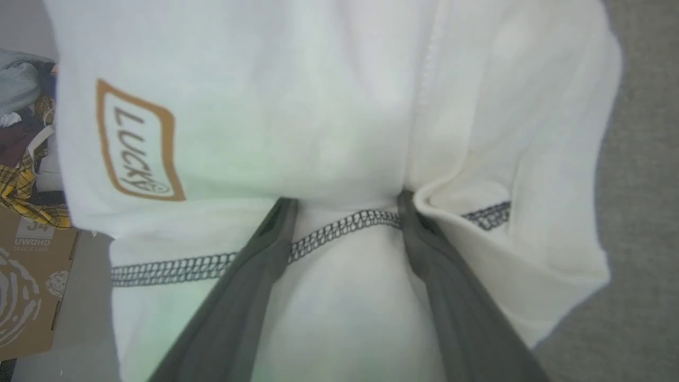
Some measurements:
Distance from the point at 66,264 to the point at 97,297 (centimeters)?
22.1
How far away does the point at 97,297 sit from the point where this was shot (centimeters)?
86.3
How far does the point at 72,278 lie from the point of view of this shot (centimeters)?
94.7
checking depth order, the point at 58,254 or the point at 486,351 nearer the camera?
point at 486,351
